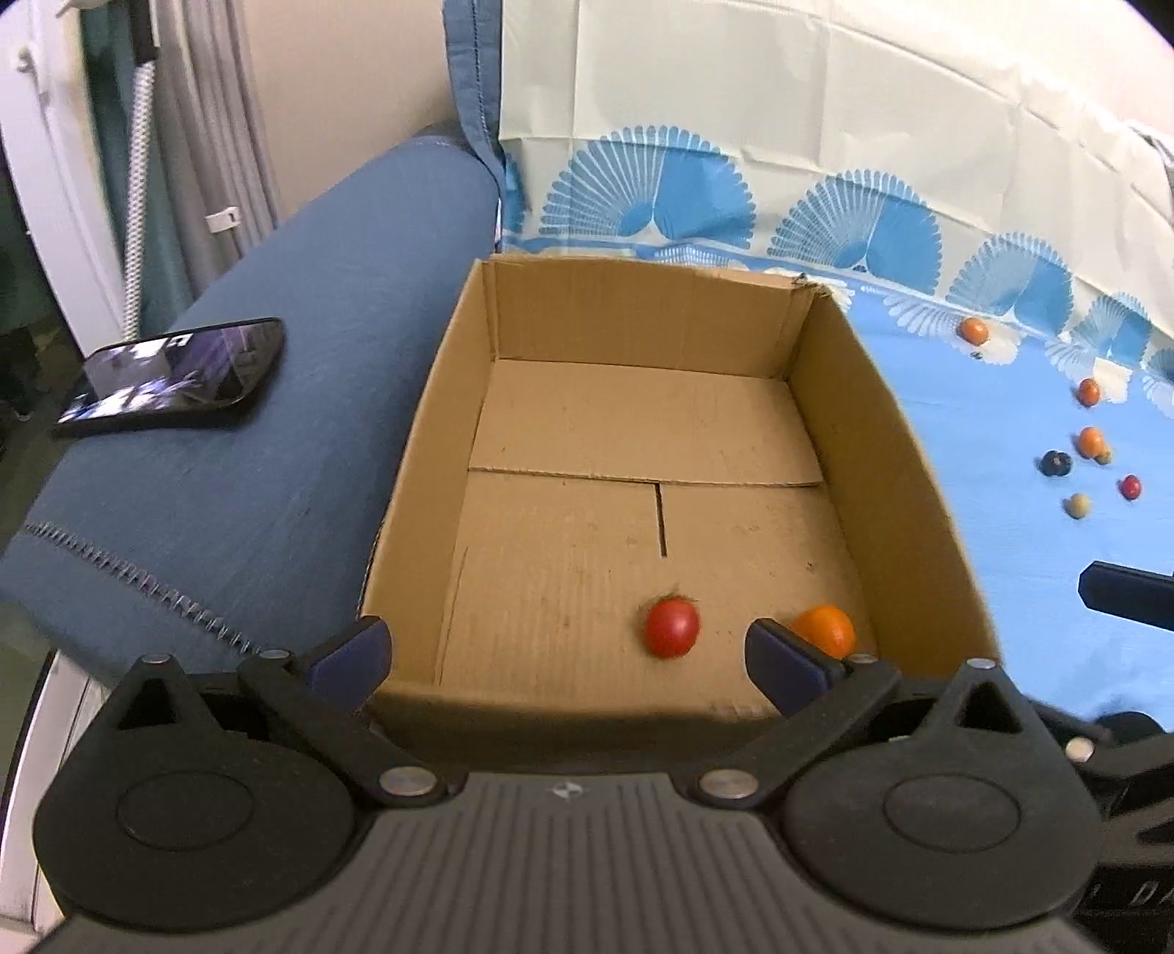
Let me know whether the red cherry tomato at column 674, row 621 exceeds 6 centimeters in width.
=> no
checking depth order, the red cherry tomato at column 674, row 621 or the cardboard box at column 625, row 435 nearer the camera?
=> the red cherry tomato
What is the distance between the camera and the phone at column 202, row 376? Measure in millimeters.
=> 234 millimeters
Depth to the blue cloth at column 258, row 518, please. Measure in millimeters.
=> 227 millimeters
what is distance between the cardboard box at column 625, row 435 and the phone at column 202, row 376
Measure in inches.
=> 11.8 inches
